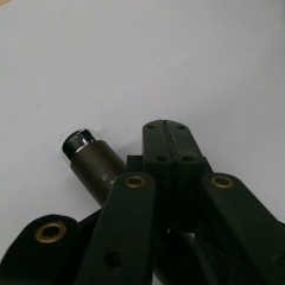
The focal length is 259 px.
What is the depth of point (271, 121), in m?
0.12
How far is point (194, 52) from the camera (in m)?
0.14
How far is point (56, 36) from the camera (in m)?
0.17
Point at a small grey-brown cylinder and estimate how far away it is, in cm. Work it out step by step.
Position in the image: (93, 164)
Endpoints: (78, 177), (111, 147)
Size in pixels = √((111 - 78)² + (177 - 147)²) = 45 px
Actual size ≈ 1.7 cm
Depth = focal length × actual size / size in pixels = 259 × 1.7 / 45 = 9.8 cm
